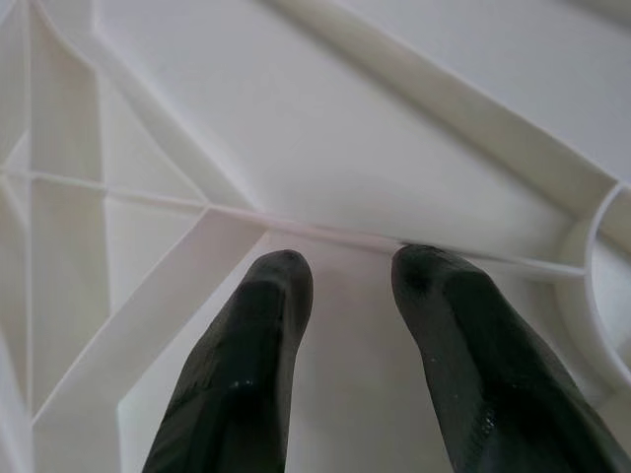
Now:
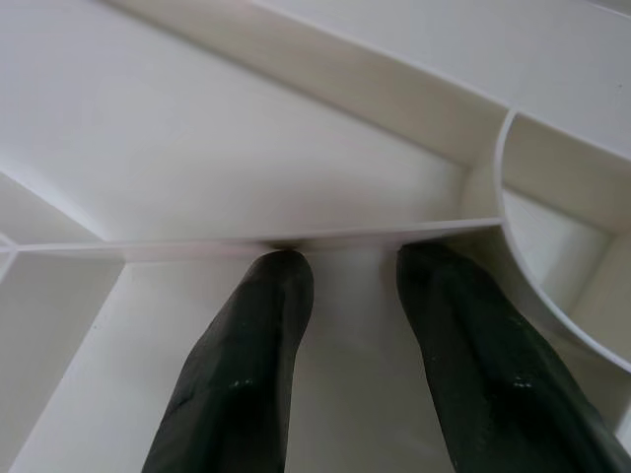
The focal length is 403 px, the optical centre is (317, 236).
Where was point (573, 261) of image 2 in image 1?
out of view
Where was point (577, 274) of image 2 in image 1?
out of view
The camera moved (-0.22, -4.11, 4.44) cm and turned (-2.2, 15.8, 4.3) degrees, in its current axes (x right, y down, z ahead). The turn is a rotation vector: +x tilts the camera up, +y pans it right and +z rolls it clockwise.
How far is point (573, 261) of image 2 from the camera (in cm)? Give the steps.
Match in image 1: out of view, so can't triangulate
Depth ~ 10.8 cm
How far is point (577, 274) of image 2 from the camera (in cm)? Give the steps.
Match in image 1: out of view, so can't triangulate
Depth ~ 10.7 cm
